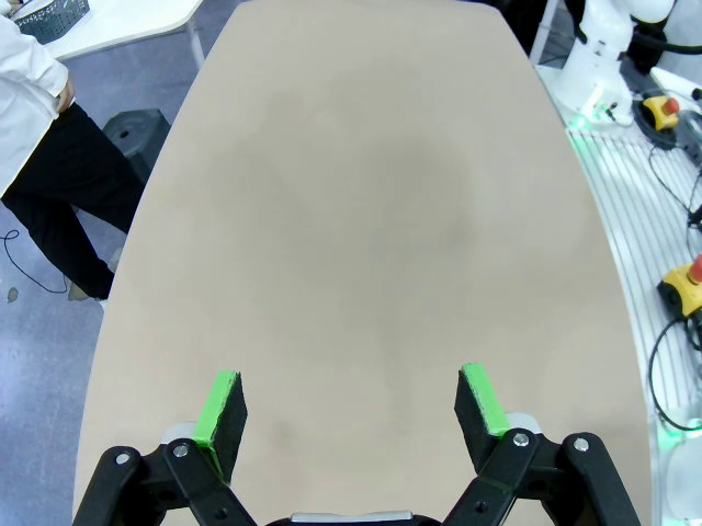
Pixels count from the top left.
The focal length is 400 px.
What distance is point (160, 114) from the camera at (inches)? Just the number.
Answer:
49.7
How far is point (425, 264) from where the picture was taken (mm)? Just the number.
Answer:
415
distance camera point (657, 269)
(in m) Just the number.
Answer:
0.569
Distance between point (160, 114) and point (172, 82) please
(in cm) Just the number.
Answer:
103.6
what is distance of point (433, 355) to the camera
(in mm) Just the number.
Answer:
367
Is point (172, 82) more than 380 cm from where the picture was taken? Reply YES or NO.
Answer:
NO.
